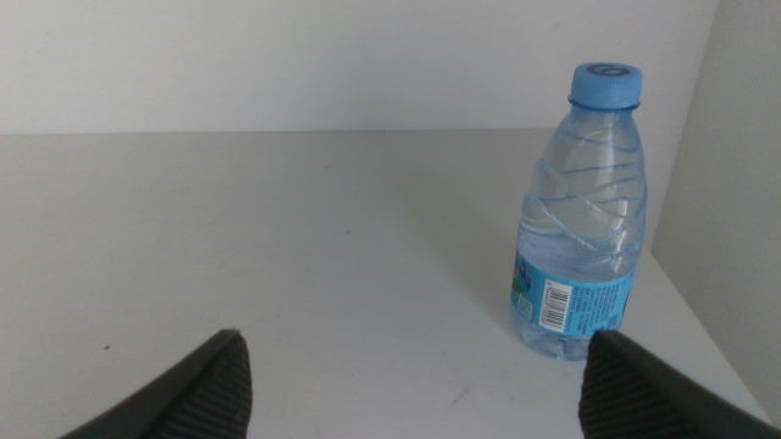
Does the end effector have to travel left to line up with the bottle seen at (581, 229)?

nope

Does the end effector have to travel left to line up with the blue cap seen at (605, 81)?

nope

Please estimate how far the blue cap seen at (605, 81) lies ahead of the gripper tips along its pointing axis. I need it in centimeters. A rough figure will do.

15

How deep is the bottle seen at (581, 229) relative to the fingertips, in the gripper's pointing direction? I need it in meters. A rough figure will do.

0.16

